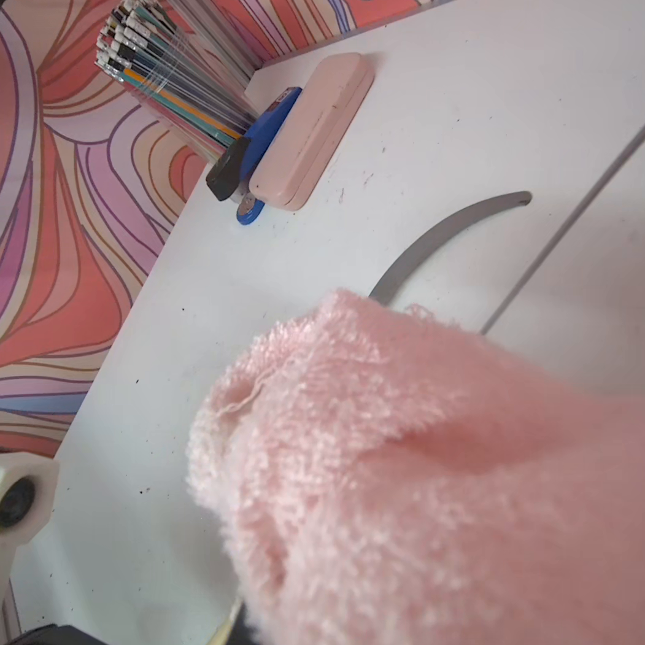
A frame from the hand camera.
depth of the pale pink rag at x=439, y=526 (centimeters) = 5.6
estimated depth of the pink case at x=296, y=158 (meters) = 0.406
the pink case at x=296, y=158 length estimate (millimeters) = 170
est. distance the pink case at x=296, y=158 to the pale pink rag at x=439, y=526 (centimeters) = 38.8
